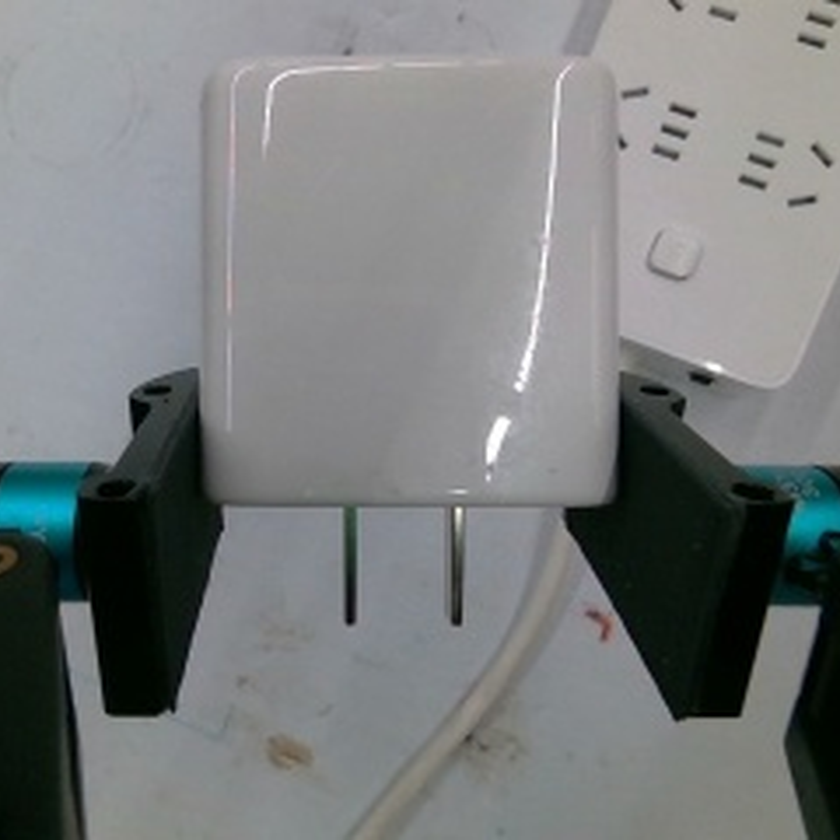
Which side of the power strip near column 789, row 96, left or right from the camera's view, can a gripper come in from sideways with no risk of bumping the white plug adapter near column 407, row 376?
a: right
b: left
a

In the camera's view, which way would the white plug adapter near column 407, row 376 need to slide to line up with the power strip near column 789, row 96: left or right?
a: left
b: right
b

